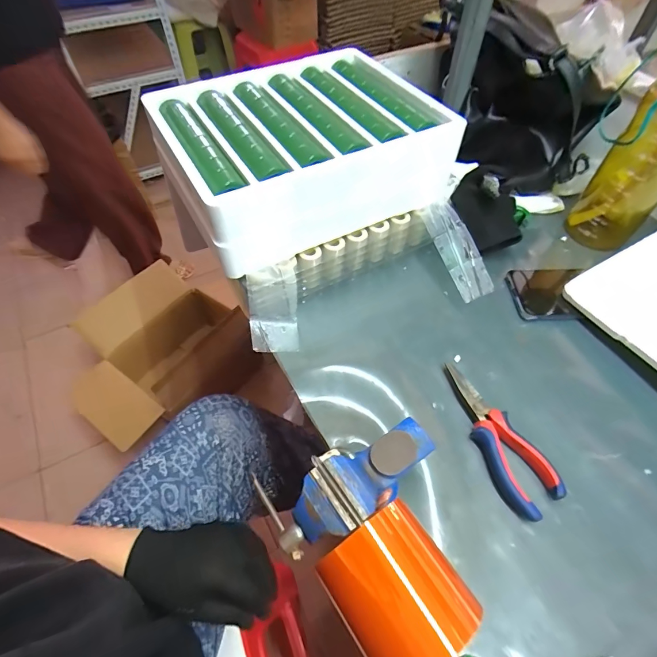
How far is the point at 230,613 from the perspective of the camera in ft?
1.232

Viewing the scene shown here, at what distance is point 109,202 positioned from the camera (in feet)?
3.912

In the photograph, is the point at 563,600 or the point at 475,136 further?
the point at 475,136

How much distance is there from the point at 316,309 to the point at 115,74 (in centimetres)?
171.7

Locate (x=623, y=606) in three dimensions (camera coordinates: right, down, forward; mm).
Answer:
(239, 225, 309)

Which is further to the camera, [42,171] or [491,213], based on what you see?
[42,171]

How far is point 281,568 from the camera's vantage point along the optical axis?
908 mm

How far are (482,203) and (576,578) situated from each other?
428 mm

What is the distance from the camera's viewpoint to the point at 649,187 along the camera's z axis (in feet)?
1.596

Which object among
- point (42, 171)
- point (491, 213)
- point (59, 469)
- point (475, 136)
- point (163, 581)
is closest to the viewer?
point (163, 581)

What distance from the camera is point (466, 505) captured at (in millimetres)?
351

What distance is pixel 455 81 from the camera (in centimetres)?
52.9

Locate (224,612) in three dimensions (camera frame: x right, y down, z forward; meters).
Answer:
(-0.102, 0.279, 0.375)

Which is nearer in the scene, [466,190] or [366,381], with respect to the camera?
[366,381]

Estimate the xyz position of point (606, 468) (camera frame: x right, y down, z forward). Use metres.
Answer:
(0.269, 0.135, 0.371)

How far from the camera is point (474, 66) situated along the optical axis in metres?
0.513

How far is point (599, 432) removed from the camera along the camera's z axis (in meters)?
0.389

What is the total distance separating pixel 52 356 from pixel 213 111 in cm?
118.4

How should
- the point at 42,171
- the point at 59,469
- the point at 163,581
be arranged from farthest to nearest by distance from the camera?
the point at 59,469, the point at 42,171, the point at 163,581

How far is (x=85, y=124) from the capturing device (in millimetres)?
938

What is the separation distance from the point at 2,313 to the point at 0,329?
0.221ft

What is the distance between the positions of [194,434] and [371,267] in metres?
0.326

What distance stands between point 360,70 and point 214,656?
2.442 feet
